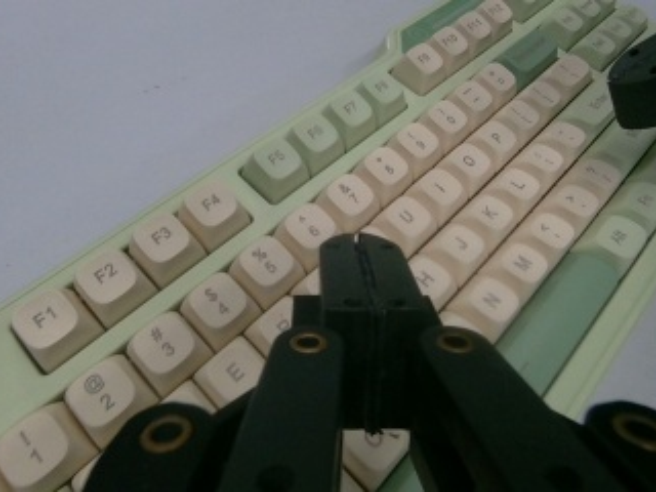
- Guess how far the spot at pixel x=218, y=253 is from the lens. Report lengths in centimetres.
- 14.3 cm.
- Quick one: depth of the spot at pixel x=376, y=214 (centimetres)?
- 15.8 cm.
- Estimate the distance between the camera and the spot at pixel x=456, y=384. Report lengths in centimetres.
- 6.2 cm.
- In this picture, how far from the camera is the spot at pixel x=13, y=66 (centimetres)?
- 22.9 cm.
